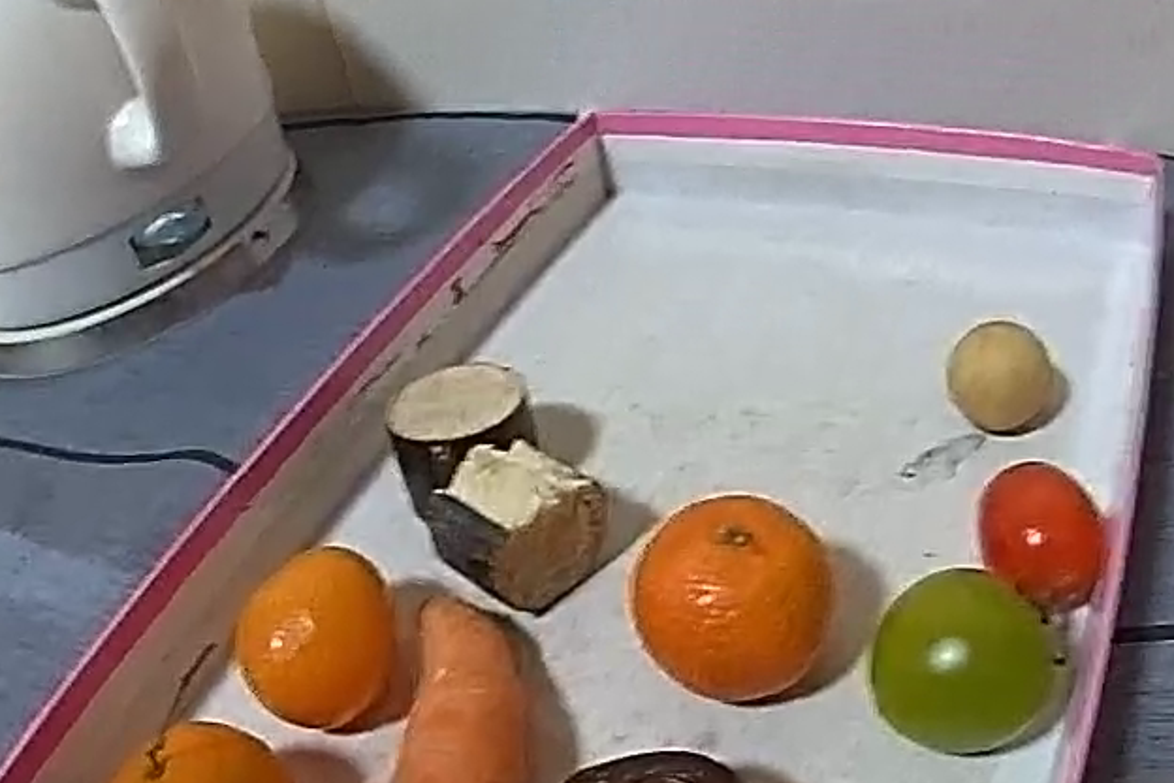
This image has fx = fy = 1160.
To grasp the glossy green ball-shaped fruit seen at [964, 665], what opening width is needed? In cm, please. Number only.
3.4
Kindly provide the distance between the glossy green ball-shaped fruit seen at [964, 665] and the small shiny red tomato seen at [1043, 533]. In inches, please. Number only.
1.6
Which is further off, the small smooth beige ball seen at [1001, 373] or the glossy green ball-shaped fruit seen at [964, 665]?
small smooth beige ball
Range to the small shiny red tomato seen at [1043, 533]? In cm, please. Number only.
21.9
